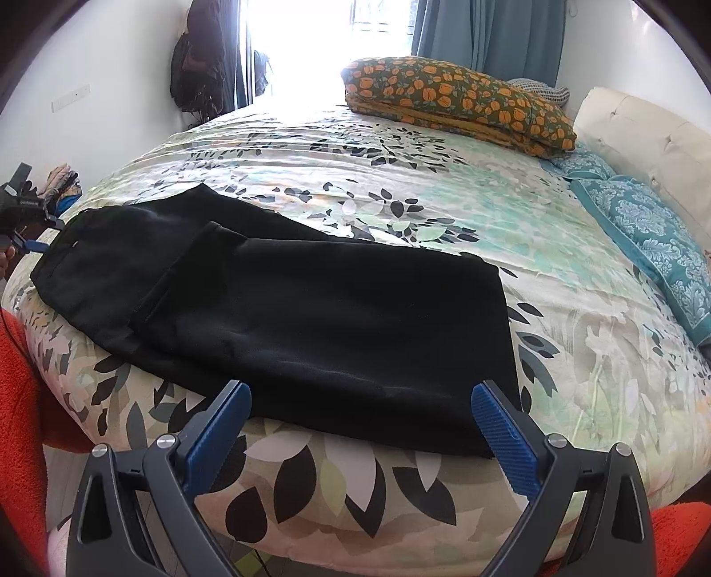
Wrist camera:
Q1. From where the camera stands, is the orange patterned pillow @ (458, 102) or the leaf-print cover @ (400, 187) closer?
A1. Pretty sure it's the leaf-print cover.

Q2. I need to know: is the spot at pixel (464, 517) over 20 centimeters from the camera? Write 1 for yes and 0 for no.
A2. 0

Q3. quick check: the spot at pixel (328, 467) or the spot at pixel (510, 429) closer to cam?
A3. Should be the spot at pixel (510, 429).

Q4. Which is closer: the spot at pixel (456, 233), the spot at pixel (393, 318)?
A4. The spot at pixel (393, 318) sits closer.

Q5. Work out whether the spot at pixel (138, 369) or the spot at pixel (220, 437) is the more distant one.
A5. The spot at pixel (138, 369) is more distant.

Q6. distance from the leaf-print cover @ (400, 187) to the orange patterned pillow @ (458, 102)? No need to be exact.
A6. They're about 68 centimeters apart.

Q7. Estimate the real-world distance between the spot at pixel (220, 437) and the spot at pixel (138, 369). No need to be exact.
A7. ~15 centimeters

